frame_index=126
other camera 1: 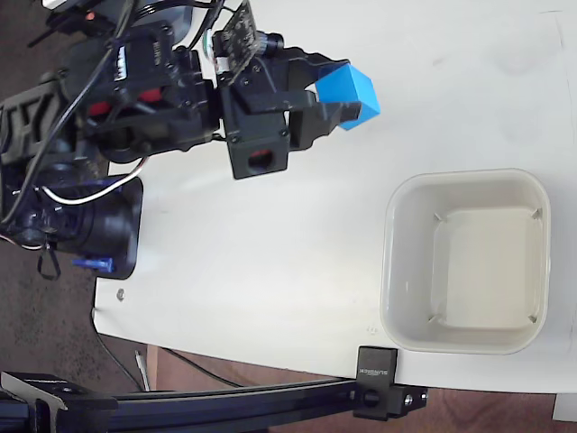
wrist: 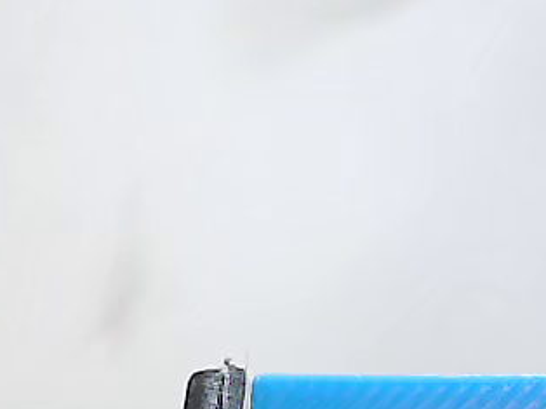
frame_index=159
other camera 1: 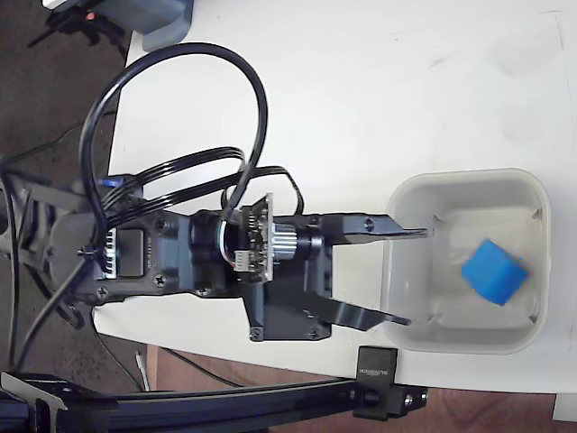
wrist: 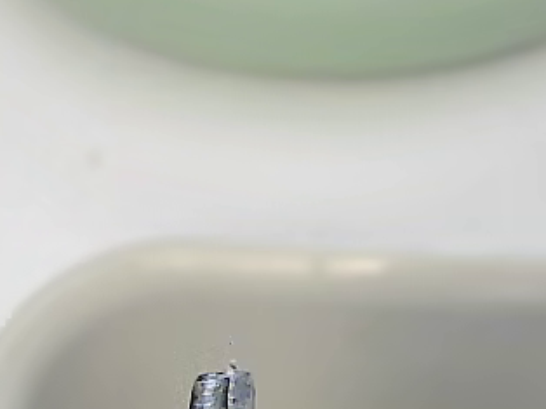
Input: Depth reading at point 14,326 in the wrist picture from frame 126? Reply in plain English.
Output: The depth is 10.4 inches.
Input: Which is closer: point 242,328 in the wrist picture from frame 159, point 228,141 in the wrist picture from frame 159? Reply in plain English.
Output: point 242,328 in the wrist picture from frame 159
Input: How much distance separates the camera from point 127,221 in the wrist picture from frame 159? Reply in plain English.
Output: That's 13.9 inches.
